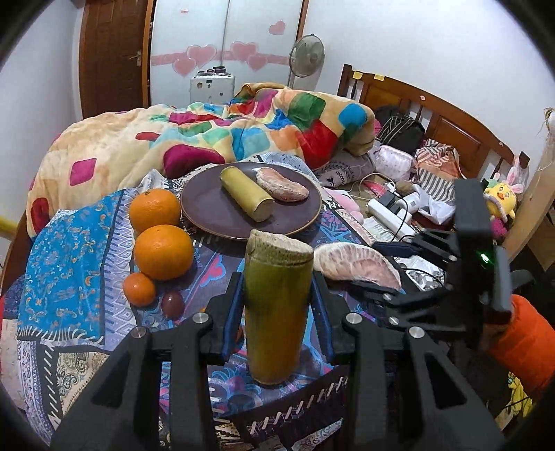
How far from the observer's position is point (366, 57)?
1.131m

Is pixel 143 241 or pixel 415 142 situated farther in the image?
pixel 415 142

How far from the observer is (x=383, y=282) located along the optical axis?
20.2 centimetres

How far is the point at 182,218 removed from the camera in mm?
261

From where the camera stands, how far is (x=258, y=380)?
4.77 inches

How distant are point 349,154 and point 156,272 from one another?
75.7cm

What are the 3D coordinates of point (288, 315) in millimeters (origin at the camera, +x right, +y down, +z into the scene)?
(5, 48, 104)

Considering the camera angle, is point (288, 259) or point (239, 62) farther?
point (239, 62)

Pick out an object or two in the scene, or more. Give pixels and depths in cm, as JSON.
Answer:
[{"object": "wooden headboard", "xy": [434, 115], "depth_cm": 87.8}, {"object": "dark red fruit", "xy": [172, 304], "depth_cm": 16.1}, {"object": "colourful blanket", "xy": [208, 135], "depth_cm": 57.2}, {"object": "brown plate", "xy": [212, 212], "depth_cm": 26.5}, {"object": "pomelo segment", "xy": [283, 189], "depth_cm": 29.3}]

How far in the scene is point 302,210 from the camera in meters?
0.283

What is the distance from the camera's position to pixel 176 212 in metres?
0.225

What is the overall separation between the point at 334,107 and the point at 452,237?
0.584 metres

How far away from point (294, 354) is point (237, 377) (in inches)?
2.16

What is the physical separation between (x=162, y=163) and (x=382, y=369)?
1.695ft

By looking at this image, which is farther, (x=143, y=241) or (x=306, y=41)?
(x=306, y=41)

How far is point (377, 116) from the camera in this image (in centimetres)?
111.9

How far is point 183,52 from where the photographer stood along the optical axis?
4.283 feet

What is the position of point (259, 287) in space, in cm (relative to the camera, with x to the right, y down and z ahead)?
(-0.9, 3.1, 10.1)
